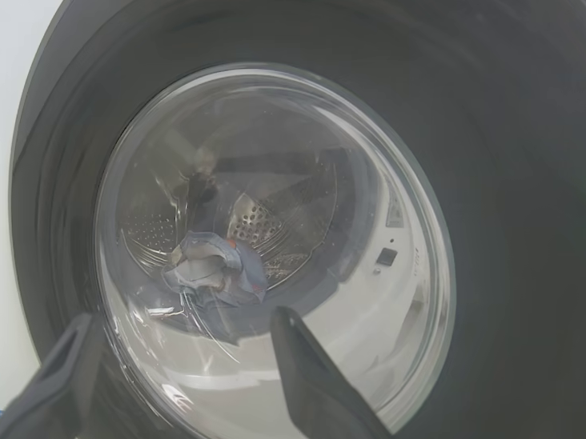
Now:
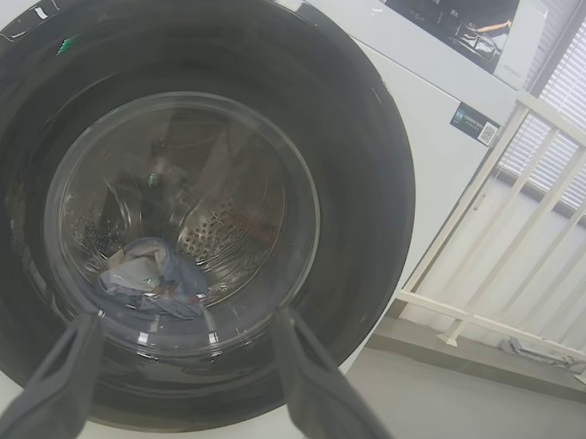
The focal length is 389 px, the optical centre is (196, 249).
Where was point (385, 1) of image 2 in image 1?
out of view
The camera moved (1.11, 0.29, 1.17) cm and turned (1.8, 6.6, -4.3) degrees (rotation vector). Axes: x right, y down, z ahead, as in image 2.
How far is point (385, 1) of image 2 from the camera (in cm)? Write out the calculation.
In image 1: out of view, so can't triangulate
Depth ≈ 34.7 cm
